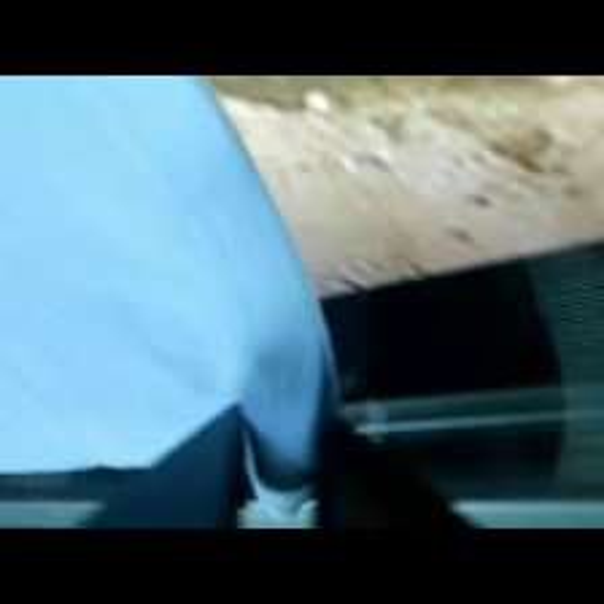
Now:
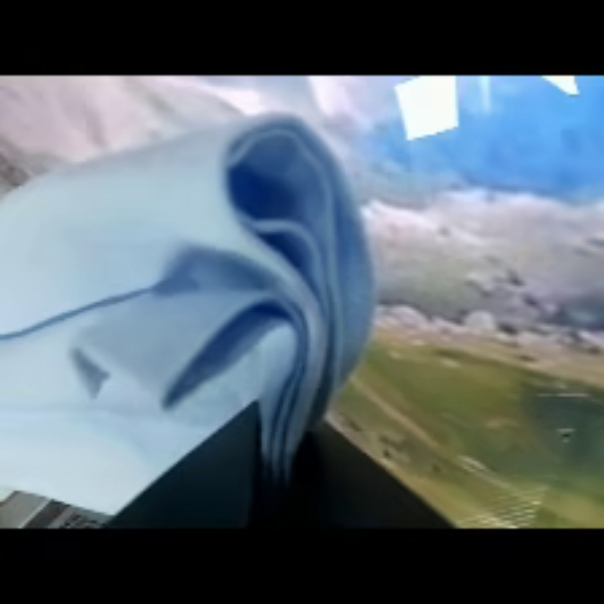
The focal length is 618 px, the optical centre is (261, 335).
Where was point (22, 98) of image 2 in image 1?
out of view
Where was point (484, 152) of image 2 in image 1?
out of view
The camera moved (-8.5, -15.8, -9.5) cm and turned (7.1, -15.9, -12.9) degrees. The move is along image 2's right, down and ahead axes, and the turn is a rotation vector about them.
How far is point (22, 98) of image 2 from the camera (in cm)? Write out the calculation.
Match in image 1: out of view, so can't triangulate
Depth ≈ 19.9 cm
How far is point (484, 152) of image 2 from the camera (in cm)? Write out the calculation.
Match in image 1: out of view, so can't triangulate
Depth ≈ 12.6 cm
